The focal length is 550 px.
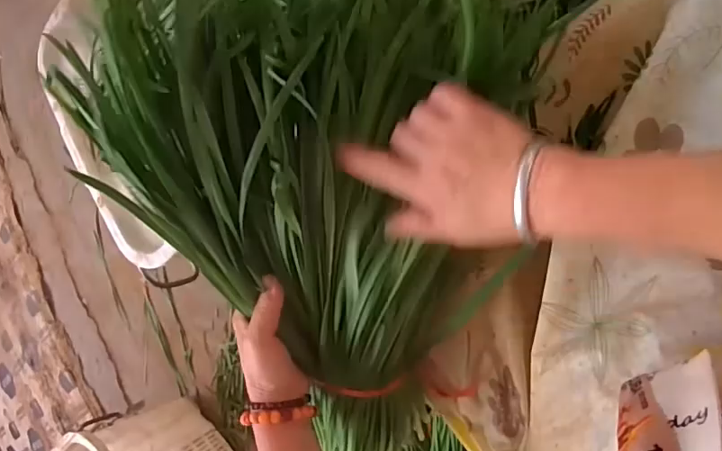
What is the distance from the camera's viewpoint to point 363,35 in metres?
0.35

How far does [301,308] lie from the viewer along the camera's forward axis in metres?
0.40

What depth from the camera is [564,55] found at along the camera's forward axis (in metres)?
0.40

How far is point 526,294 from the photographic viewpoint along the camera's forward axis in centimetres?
40.2

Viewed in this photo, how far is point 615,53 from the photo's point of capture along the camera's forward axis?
0.40 meters

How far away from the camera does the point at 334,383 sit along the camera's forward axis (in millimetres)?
428

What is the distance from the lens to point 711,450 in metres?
0.18

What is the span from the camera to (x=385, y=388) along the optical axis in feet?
1.44

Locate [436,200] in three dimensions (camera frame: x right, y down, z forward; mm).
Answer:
(45, -15, 325)

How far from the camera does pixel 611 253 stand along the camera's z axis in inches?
14.68

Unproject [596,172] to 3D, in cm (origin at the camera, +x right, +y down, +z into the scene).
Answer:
(12.3, -2.9, 27.1)

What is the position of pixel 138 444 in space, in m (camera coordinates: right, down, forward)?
(-0.446, 0.423, 0.967)
